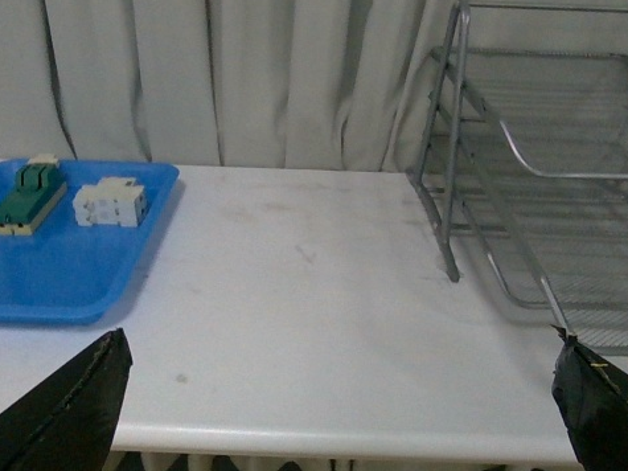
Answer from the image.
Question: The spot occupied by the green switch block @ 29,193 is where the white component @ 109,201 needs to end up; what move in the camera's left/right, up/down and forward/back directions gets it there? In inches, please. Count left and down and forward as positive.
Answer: (+4.1, -0.4, +0.7)

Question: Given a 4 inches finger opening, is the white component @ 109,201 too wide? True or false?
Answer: False.

